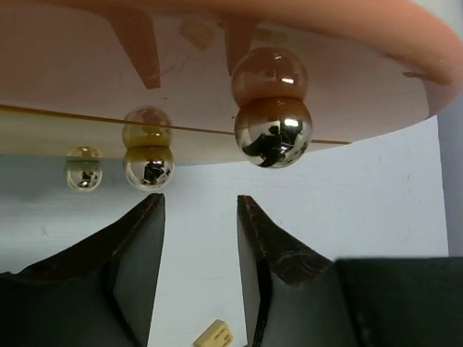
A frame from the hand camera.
What's the z-distance of the shiny round knob at 272,126 from the camera? [centimeters] Just the number.
9.7
What's the z-distance of the small speckled beige eraser block at 214,341 from the camera? [centimeters] Just the number.
32.8
Can you estimate how wide the shiny round knob at 272,126 actually is? [centimeters] Just the number.
2.2
